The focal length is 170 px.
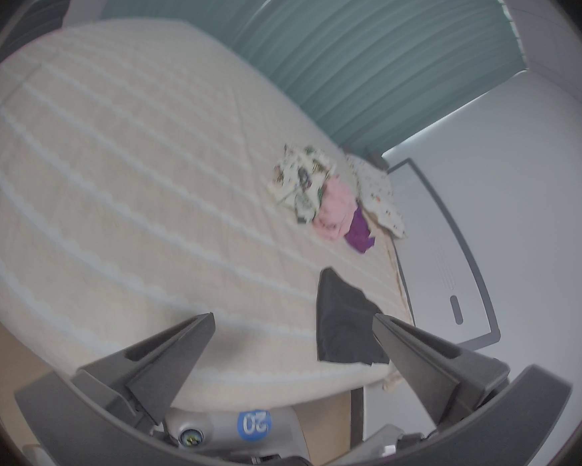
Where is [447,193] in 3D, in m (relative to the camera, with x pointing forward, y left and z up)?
(0.927, -1.083, 0.274)

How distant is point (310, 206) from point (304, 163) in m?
0.138

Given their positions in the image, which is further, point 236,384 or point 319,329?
point 319,329

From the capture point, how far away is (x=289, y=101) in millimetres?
926

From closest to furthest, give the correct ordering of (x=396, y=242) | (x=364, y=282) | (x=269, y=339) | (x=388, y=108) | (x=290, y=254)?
(x=269, y=339), (x=290, y=254), (x=364, y=282), (x=396, y=242), (x=388, y=108)

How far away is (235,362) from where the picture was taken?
0.191m

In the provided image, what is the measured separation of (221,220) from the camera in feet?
0.903

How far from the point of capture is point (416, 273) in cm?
88.6

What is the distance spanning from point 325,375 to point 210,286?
279 millimetres

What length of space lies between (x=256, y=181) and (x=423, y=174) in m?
1.390

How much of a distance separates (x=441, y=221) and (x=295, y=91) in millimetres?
1491

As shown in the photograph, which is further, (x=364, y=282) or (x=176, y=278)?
(x=364, y=282)

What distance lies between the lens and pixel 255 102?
0.570m

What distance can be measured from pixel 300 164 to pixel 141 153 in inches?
14.47

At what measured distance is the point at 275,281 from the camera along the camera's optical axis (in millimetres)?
303

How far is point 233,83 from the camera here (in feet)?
1.699

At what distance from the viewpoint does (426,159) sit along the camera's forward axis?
1160 millimetres

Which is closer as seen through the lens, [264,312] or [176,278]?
[176,278]

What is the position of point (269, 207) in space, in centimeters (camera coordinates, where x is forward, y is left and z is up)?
(37.6, 4.6, 5.6)

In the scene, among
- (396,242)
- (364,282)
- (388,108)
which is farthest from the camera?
(388,108)

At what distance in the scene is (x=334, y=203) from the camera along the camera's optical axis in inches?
17.91

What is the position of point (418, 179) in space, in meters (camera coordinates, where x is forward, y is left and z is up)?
(1.138, -1.004, 0.426)

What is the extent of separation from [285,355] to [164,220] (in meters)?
0.273
